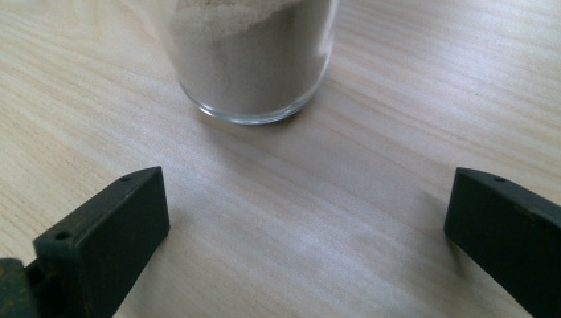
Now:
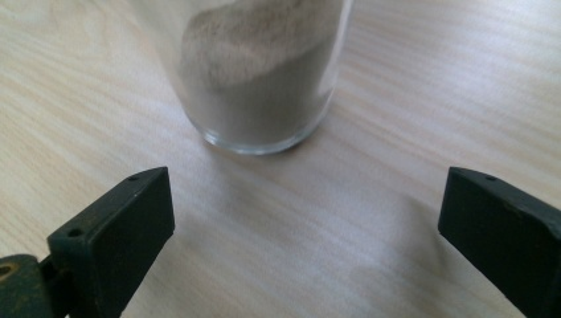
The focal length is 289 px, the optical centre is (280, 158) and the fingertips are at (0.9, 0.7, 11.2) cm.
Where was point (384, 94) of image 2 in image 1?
[379, 70]
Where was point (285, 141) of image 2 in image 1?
[280, 110]
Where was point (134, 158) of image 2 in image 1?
[125, 133]
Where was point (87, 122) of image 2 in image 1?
[77, 99]
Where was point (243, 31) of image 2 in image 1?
out of view
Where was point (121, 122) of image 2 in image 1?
[112, 98]
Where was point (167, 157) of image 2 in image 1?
[160, 131]
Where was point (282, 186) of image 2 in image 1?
[279, 158]
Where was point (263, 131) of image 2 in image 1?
[258, 99]
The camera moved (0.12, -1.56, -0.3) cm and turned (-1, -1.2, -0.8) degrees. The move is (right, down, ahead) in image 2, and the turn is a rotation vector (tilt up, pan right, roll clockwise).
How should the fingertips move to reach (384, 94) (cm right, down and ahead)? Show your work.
Match in image 1: (379, 70)
Lens distortion: small
With the camera's turn undone = (379, 70) rotated by (1, 1.2, 0.8) degrees = (388, 65)
Parallax in y = 65 − 94 = -29 px
Pixels from centre = 65 − 158 = -93 px
Depth = (focal length × move down − pixels from centre × move ahead) / parallax = (289 × (-1.56) − (-93) × (-0.3)) / (-29) = (-450.84 − 27.9) / (-29) = -478.74 / (-29) = 16.5 cm
Right of the camera = (x − centre x) × depth / focal length = (384 − 280) × 16.5 / 289 = 5.9 cm
Down from the camera = (y − centre y) × depth / focal length = (94 − 158) × 16.5 / 289 = -3.7 cm
From the fingertips = (right, down, depth) − fingertips = (5.9, -3.7, 16.5) − (0.9, 0.7, 11.2) = (5.0, -4.4, 5.3) cm
Would the fingertips close on that exact spot? no
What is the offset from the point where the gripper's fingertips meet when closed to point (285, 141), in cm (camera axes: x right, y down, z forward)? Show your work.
Match in image 1: (280, 110)
Lens distortion: small
With the camera's turn undone = (280, 110) rotated by (1, 1.2, 0.8) degrees = (287, 105)
Parallax in y = 105 − 141 = -36 px
Pixels from centre = 105 − 158 = -53 px
Depth = (focal length × move down − pixels from centre × move ahead) / parallax = (289 × (-1.56) − (-53) × (-0.3)) / (-36) = (-450.84 − 15.9) / (-36) = -466.74 / (-36) = 13.0 cm
Right of the camera = (x − centre x) × depth / focal length = (285 − 280) × 13.0 / 289 = 0.2 cm
Down from the camera = (y − centre y) × depth / focal length = (141 − 158) × 13.0 / 289 = -0.8 cm
From the fingertips = (right, down, depth) − fingertips = (0.2, -0.8, 13.0) − (0.9, 0.7, 11.2) = (-0.7, -1.5, 1.8) cm
Would the fingertips close on that exact spot? no
